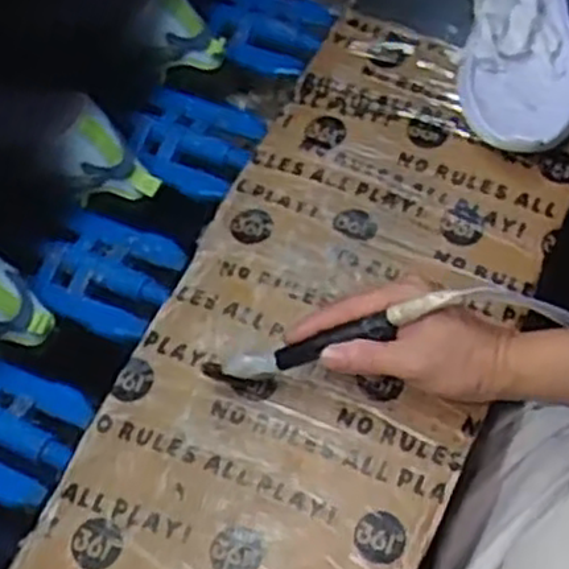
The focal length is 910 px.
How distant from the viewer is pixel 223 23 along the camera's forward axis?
2.818 feet

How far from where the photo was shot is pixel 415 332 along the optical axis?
58.7 cm

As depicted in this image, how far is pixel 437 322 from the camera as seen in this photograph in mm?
583

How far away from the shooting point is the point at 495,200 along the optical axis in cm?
70.3

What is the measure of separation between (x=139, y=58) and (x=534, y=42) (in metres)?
0.35

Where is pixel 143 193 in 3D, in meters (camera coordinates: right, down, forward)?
(-0.114, -0.074, 0.750)

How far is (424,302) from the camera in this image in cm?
57.9

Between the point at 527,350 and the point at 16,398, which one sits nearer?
the point at 527,350

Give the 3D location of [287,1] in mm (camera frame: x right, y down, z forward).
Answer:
(2, -268, 857)

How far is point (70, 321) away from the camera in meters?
0.74

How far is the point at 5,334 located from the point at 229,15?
37.8 cm

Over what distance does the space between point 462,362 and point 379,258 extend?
0.14m

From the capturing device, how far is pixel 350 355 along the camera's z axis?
23.18 inches

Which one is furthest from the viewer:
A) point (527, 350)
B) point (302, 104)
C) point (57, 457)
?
point (302, 104)

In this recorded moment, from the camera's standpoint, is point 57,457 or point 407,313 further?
point 57,457

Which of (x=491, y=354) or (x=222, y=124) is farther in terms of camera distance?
(x=222, y=124)

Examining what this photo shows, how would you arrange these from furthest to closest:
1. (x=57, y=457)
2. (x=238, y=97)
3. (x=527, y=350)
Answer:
(x=238, y=97) > (x=57, y=457) > (x=527, y=350)

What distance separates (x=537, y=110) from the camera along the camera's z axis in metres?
0.71

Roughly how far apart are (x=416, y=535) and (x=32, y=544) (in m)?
0.25

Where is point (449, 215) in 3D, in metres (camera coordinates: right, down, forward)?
(0.128, -0.053, 0.701)

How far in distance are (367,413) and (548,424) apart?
0.16 m

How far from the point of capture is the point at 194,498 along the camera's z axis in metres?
0.62

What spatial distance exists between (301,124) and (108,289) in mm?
205
